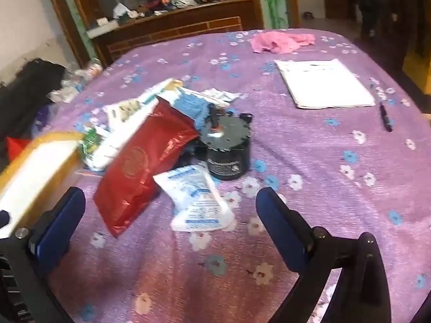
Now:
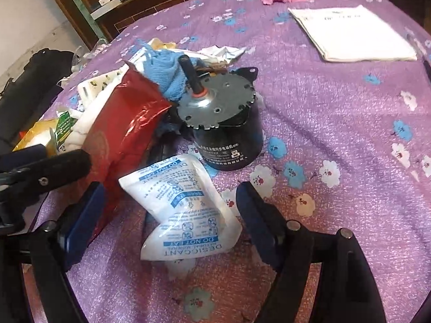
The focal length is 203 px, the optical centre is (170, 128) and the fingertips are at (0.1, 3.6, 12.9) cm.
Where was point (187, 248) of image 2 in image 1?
[200, 225]
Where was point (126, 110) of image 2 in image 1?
[162, 134]
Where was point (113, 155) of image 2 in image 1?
[152, 165]
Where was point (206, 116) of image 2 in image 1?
[220, 143]
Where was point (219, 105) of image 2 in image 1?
[228, 137]
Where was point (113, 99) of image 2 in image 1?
[148, 124]
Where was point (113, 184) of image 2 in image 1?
[149, 184]
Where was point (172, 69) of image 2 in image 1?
[198, 110]
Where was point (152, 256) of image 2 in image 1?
[179, 229]
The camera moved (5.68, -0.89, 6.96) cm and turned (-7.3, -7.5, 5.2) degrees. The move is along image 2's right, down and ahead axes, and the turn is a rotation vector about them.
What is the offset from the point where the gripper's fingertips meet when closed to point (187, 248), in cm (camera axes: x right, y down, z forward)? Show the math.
Match in image 1: (200, 225)
Lens distortion: large, but it mostly cancels out here
With the camera's turn undone = (200, 225) rotated by (7.3, 7.5, -5.2) degrees = (233, 193)
Shift in y = 193 - 248 = -55 px
Pixels from centre = 193 - 128 = 65 px
Depth = (focal length × move down - pixels from centre × move ahead) / shift = (203 × (-0.89) - 65 × 6.96) / (-55) = (-180.67 - 452.4) / (-55) = -633.07 / (-55) = 11.5 cm
Right of the camera ≈ 1.1 cm
Down from the camera ≈ 7.8 cm
From the fingertips = (right, down, depth) - fingertips = (1.1, 7.8, 11.5) - (0.1, 3.6, 12.9) = (1.0, 4.2, -1.4) cm
Would closing now pinch that exact spot? no
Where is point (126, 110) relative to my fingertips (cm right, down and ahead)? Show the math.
Match in image 1: (162, 134)
Lens distortion: small
With the camera's turn undone = (162, 134) rotated by (7.3, 7.5, -5.2) degrees = (188, 108)
Shift in x = 188 - 126 = 62 px
Pixels from centre = 188 - 170 = 18 px
Depth = (focal length × move right - pixels from centre × move ahead) / shift = (203 × 5.68 - 18 × 6.96) / 62 = (1153.04 - 125.28) / 62 = 1027.76 / 62 = 16.6 cm
Right of the camera = (x - centre x) × depth / focal length = (126 - 170) × 16.6 / 203 = -3.6 cm
Down from the camera = (y - centre y) × depth / focal length = (110 - 128) × 16.6 / 203 = -1.5 cm
From the fingertips = (right, down, depth) - fingertips = (-3.6, -1.5, 16.6) - (0.1, 3.6, 12.9) = (-3.7, -5.1, 3.7) cm
Would closing now pinch that exact spot? no
